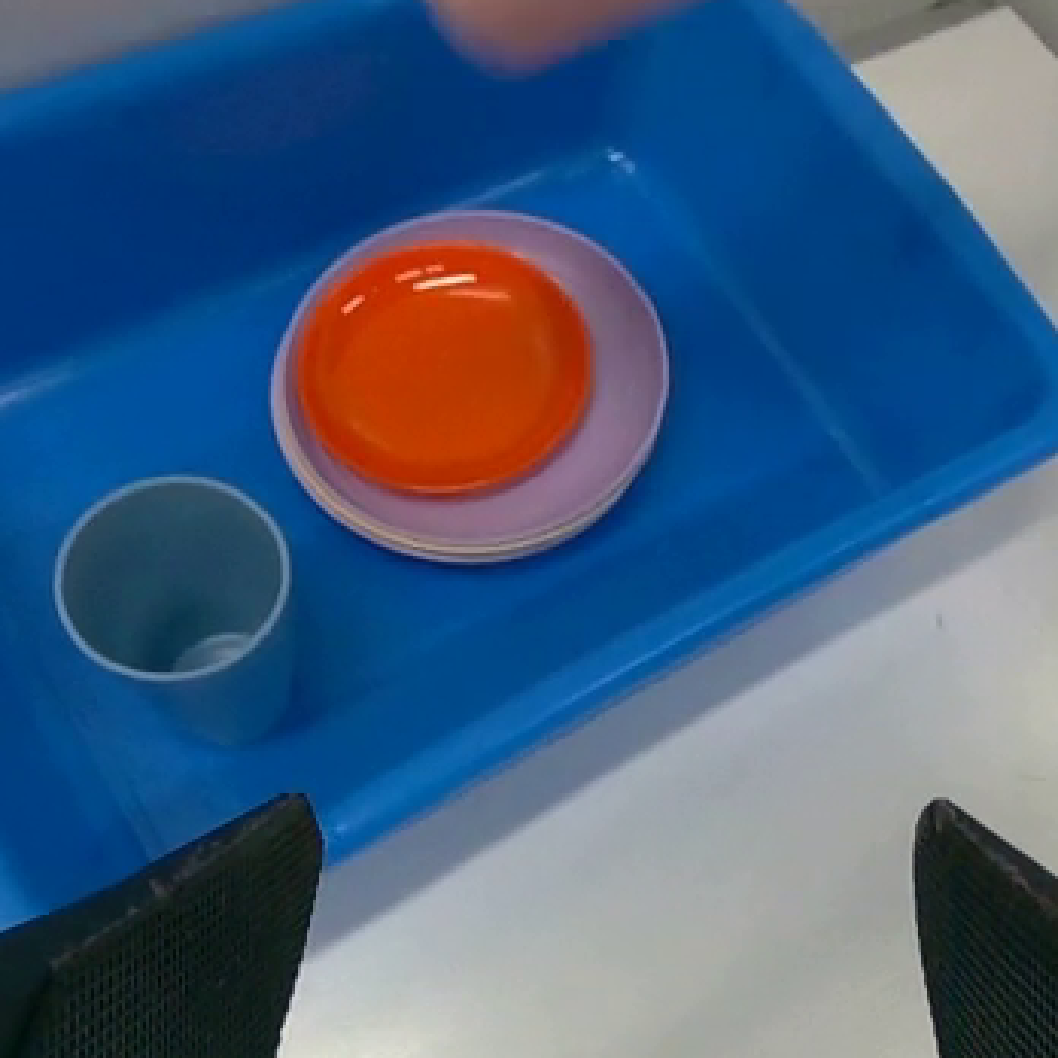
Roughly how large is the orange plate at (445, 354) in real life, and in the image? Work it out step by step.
True span ≈ 15.1 cm
Edge pixels: (293, 369), (588, 369)
Apparent span = 588 - 293 = 295 px
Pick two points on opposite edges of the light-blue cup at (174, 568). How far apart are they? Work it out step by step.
True span ≈ 9.8 cm
Edge pixels: (174, 478), (174, 719)
Apparent span = 719 - 478 = 241 px
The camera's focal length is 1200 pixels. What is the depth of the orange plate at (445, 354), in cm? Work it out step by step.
Depth = focal length × true span / apparent span = 1200 × 15.1 / 295 = 61.4 cm
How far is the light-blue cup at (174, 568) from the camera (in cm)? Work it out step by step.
Depth = focal length × true span / apparent span = 1200 × 9.8 / 241 = 48.8 cm
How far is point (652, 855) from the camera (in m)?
0.587
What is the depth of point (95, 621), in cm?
48.3
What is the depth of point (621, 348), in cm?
64.2
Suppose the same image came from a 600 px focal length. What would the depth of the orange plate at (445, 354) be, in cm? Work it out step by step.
Depth = focal length × true span / apparent span = 600 × 15.1 / 295 = 30.7 cm
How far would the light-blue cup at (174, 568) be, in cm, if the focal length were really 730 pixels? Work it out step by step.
Depth = focal length × true span / apparent span = 730 × 9.8 / 241 = 29.7 cm
